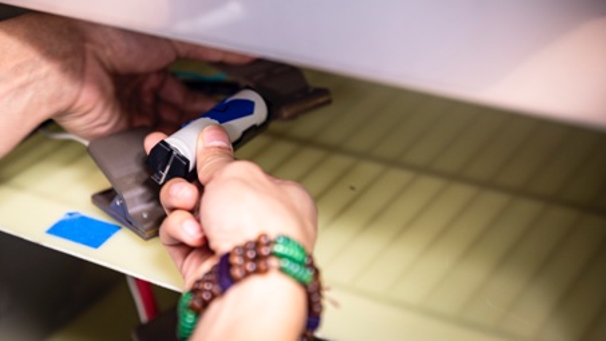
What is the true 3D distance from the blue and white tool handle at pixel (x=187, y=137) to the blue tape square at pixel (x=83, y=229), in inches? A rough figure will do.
4 inches
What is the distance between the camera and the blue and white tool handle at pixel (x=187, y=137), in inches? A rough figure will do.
31 inches
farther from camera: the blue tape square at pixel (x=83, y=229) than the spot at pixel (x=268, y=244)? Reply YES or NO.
YES
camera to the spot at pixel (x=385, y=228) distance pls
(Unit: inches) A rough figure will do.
32 inches
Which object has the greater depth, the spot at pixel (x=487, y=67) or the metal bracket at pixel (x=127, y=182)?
the metal bracket at pixel (x=127, y=182)
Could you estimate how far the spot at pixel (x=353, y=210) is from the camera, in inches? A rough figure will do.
33 inches
